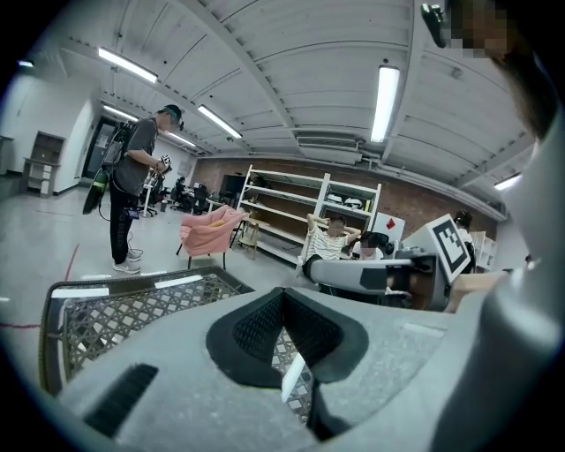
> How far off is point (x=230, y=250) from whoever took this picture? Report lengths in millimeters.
About 2578 millimeters
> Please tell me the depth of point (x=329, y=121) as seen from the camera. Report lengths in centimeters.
About 211.3 centimeters
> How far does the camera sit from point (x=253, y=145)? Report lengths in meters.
About 4.041 meters
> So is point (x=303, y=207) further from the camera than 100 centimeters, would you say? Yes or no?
Yes
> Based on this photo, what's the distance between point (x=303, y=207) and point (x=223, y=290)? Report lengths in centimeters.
About 302.9 centimeters
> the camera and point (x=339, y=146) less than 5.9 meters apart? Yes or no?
Yes
